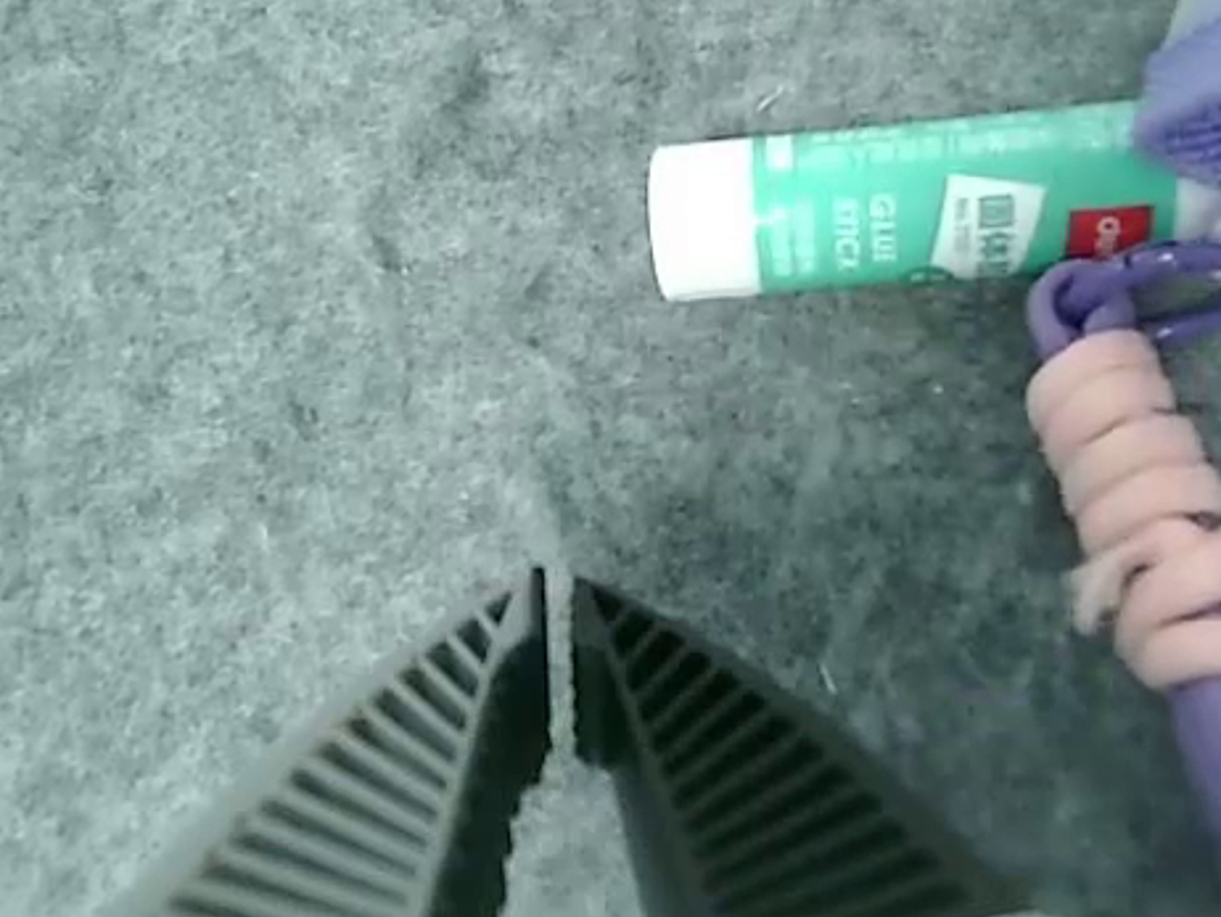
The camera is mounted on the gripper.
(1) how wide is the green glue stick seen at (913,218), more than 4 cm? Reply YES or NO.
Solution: NO
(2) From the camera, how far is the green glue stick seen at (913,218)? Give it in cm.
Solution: 13.7
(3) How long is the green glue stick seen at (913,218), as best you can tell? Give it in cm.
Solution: 5.9
